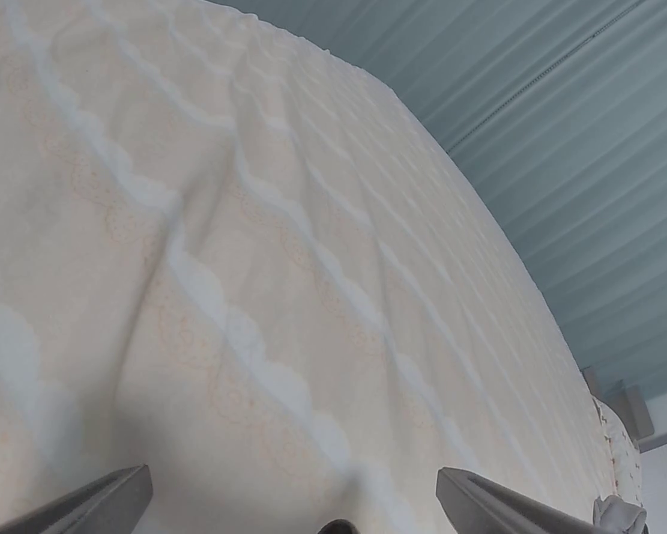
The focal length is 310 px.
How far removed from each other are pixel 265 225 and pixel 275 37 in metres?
0.458

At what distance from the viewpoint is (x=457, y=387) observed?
0.217 metres

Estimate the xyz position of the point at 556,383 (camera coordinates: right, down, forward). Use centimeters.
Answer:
(46.8, 21.7, 54.5)

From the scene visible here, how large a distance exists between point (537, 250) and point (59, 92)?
65.68 inches

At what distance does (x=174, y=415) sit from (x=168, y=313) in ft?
0.118

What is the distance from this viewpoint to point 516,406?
29.4cm

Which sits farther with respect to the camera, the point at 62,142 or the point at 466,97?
the point at 466,97

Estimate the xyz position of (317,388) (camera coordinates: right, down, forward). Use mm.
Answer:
(-6, 52, 127)

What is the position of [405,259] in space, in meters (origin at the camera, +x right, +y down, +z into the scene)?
(0.061, -0.007, 0.264)

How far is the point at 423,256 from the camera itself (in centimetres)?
29.9

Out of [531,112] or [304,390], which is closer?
[304,390]

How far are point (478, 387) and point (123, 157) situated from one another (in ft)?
0.972

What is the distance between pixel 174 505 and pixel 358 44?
5.784 feet

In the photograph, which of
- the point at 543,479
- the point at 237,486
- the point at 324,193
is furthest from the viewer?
the point at 543,479

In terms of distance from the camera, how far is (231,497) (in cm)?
7.8

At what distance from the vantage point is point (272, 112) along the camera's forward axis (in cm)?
25.6

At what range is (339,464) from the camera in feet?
0.370

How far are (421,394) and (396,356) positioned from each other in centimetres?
3.0

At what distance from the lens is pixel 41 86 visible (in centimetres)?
11.3

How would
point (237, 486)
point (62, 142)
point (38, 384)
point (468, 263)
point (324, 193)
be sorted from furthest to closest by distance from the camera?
1. point (468, 263)
2. point (324, 193)
3. point (62, 142)
4. point (237, 486)
5. point (38, 384)

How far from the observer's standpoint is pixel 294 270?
15.7cm

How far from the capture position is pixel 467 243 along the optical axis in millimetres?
479

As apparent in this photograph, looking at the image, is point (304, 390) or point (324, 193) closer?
point (304, 390)
